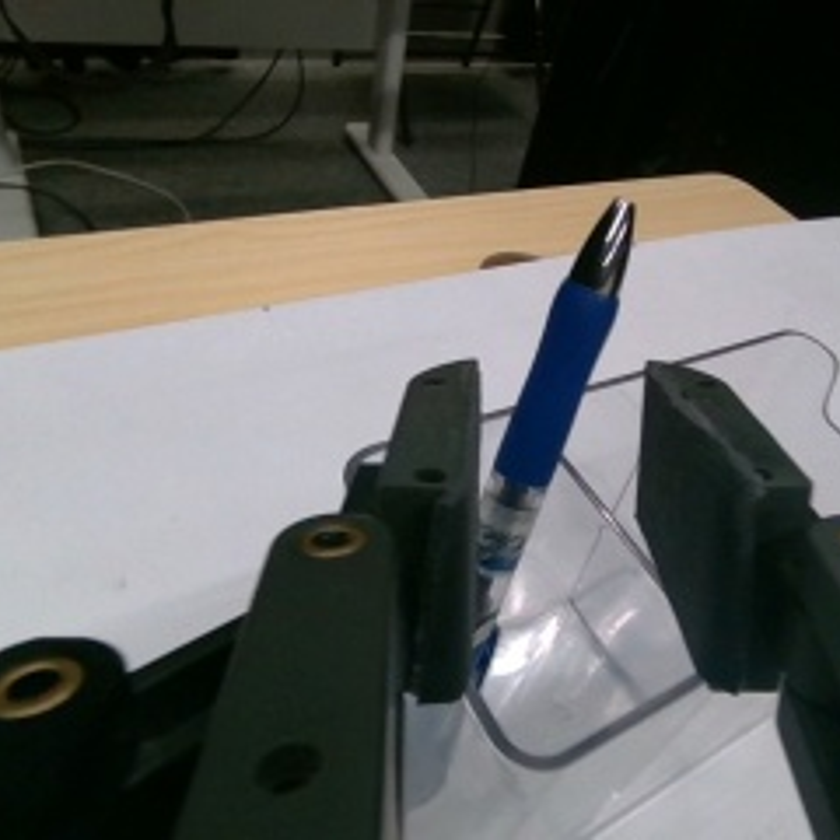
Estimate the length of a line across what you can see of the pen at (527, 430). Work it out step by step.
Physical span ≈ 1.1 cm
Edges: (508, 423), (564, 443)
Span in pixels = √((564 - 508)² + (443 - 423)²) = 59 px
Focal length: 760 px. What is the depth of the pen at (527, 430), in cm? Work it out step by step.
Distance from the camera = focal length × physical span / span in pixels = 760 × 1.1 / 59 = 14.2 cm
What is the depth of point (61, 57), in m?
1.629
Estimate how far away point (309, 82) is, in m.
1.937
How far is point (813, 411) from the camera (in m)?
0.195
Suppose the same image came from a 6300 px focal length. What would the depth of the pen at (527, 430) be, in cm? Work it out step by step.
Distance from the camera = focal length × physical span / span in pixels = 6300 × 1.1 / 59 = 117.5 cm
